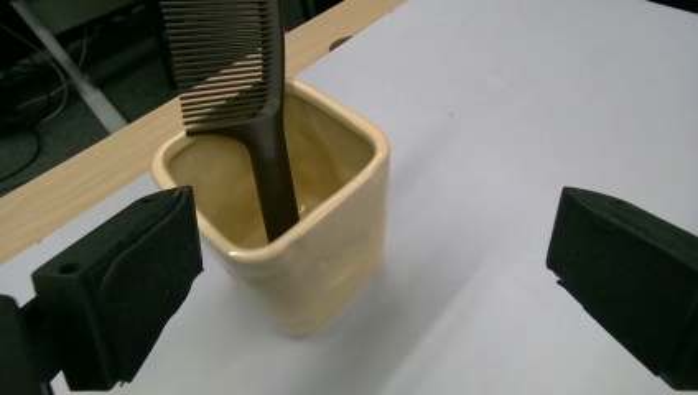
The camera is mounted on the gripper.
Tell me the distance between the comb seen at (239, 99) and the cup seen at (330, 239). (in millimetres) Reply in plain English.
My estimate is 76mm.

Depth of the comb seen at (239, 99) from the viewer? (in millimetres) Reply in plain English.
Approximately 161mm.

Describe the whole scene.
A cream cup with rounded corners sits on a white tabletop covering, with a dark comb standing in it, teeth end up. Black gripper fingers reach in from the left and right sides. A light wooden table edge runs behind the cup, with a dark floor and some cables beyond it.

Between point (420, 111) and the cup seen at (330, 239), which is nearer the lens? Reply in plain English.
It's the cup seen at (330, 239).

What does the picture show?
A dark comb stands in a cream-colored, square-shaped cup on a white surface, between two black gripper fingers.

